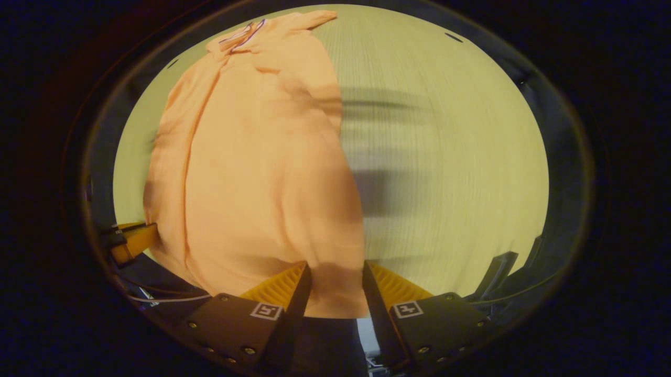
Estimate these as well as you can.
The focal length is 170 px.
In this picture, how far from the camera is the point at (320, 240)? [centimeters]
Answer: 11.9
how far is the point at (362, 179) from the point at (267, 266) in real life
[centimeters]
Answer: 11.5
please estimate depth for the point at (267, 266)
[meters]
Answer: 0.125
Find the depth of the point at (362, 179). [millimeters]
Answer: 122
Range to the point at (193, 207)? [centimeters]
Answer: 11.7
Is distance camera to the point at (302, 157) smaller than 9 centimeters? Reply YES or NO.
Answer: NO
